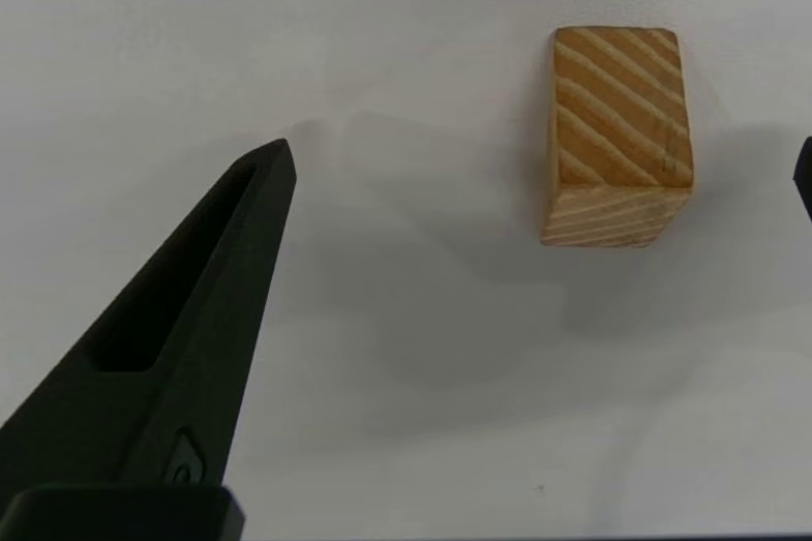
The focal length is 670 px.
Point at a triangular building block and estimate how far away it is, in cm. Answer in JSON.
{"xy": [618, 139], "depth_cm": 12.1}
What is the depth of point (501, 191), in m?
0.14
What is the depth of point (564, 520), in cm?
18.0
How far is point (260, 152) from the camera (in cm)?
11.5
